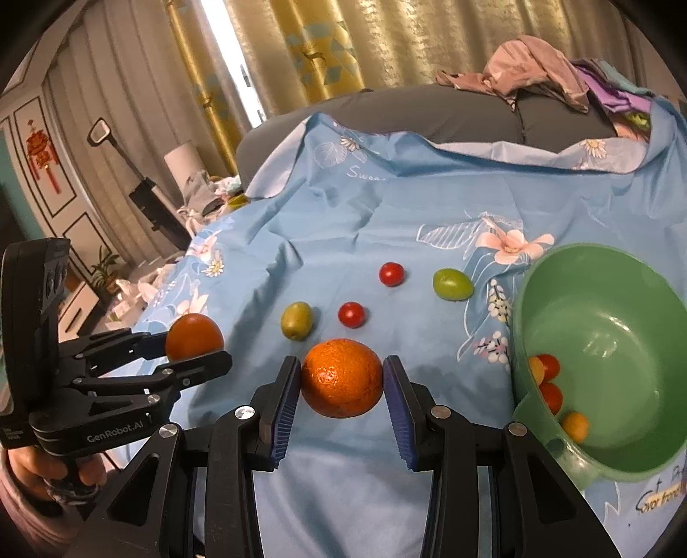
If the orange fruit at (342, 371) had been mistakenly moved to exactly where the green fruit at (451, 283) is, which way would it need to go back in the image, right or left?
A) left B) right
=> A
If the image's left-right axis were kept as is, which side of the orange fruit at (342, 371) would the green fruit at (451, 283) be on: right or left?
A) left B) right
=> B
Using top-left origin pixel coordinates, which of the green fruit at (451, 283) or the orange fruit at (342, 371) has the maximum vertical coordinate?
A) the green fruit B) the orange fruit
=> B
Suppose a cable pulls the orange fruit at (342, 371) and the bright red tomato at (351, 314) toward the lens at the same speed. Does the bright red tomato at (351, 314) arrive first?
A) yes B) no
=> B
